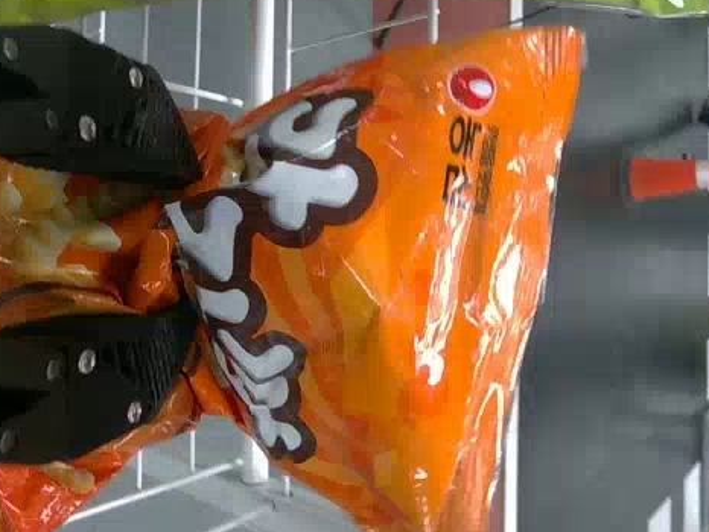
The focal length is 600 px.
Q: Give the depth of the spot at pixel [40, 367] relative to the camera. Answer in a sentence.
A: In camera coordinates, the spot at pixel [40, 367] has a depth of 0.120 meters.
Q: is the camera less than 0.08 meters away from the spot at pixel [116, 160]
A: no
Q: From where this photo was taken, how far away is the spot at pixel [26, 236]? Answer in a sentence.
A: From the viewpoint of this photo, the spot at pixel [26, 236] is 0.151 meters away.
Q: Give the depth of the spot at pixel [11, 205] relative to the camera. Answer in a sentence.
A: The spot at pixel [11, 205] is at a depth of 0.152 meters.
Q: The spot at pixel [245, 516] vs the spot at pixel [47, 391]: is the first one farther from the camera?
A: yes
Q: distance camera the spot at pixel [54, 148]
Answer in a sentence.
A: The camera sees the spot at pixel [54, 148] at a depth of 0.124 meters.
